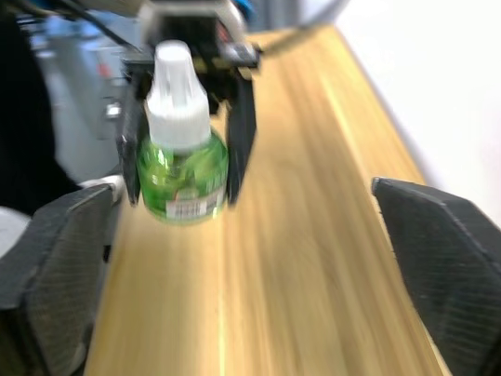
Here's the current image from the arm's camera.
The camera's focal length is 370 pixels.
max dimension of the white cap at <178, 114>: 43mm.
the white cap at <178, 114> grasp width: 23mm.
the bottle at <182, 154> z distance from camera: 150mm.
